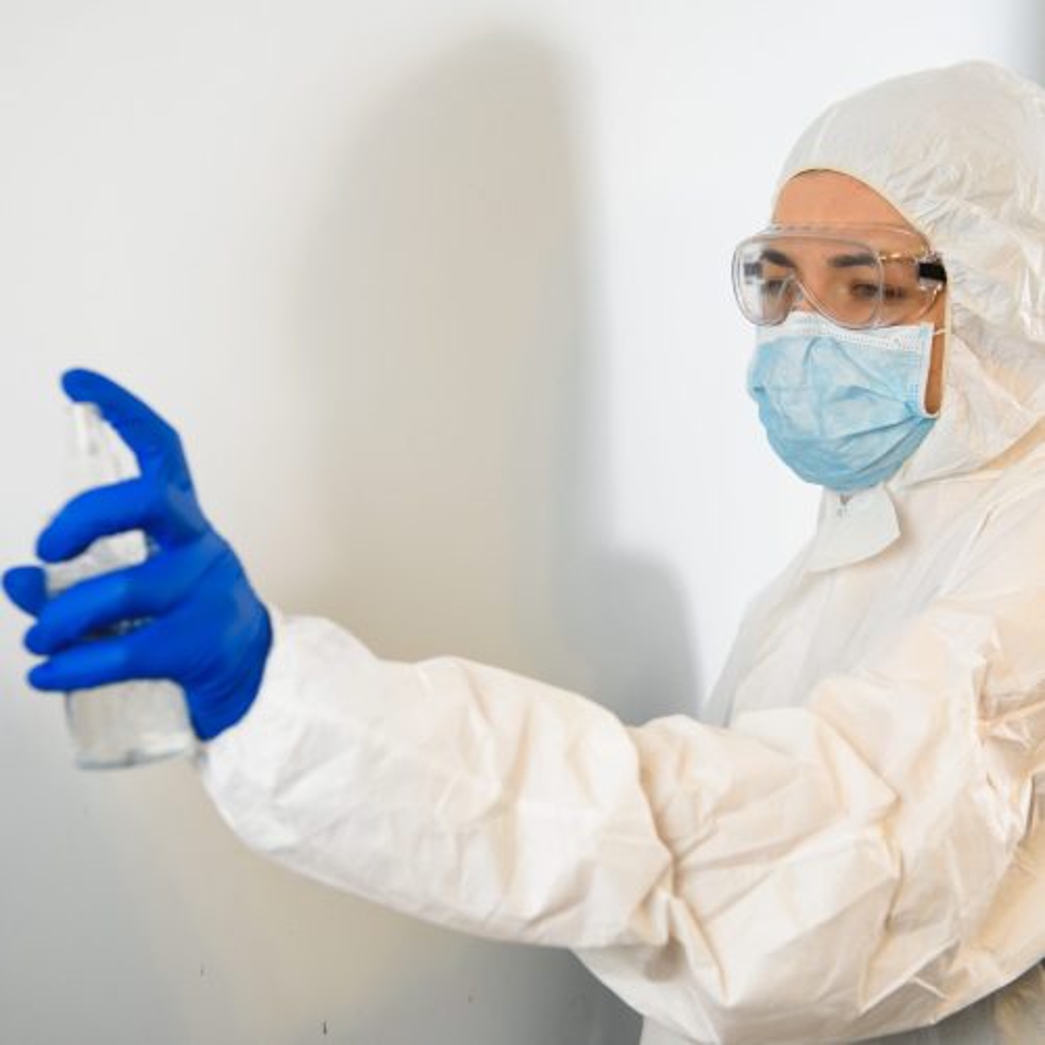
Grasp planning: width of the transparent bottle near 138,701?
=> about 0.04 meters
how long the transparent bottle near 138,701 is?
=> about 0.18 meters
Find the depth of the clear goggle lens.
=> about 1.38 meters
